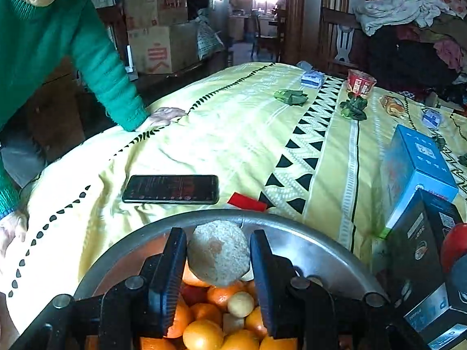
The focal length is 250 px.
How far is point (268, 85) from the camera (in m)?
0.924
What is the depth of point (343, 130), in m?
0.644
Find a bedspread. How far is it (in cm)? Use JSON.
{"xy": [242, 138], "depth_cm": 57.7}
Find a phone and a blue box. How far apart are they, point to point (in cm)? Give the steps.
Phone: at (171, 189), depth ~ 42.2 cm
Blue box: at (417, 170), depth ~ 24.8 cm
Gap in the image plane ~ 33.7 cm
Depth gap = 42.2 - 24.8 = 17.4 cm
Distance = sqrt(gap in the image plane**2 + depth gap**2) = sqrt(33.7**2 + 17.4**2) = 37.9 cm
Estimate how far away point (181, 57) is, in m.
1.574
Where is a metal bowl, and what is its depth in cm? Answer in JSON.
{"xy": [319, 248], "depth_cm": 25.5}
